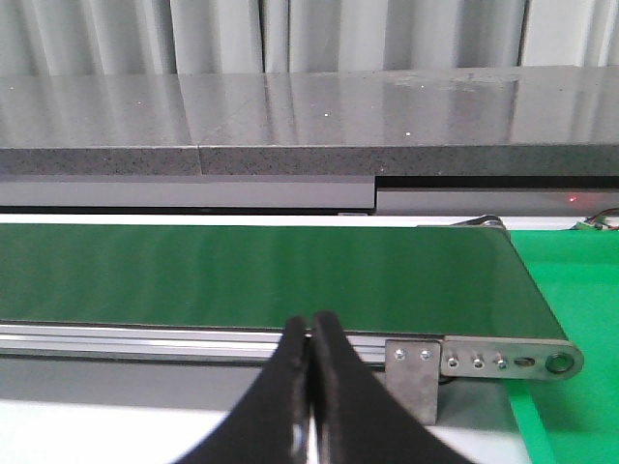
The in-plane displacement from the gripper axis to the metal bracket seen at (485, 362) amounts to 10.4 cm to the right and 10.7 cm down.
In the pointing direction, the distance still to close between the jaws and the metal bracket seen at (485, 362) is 13.6 cm.
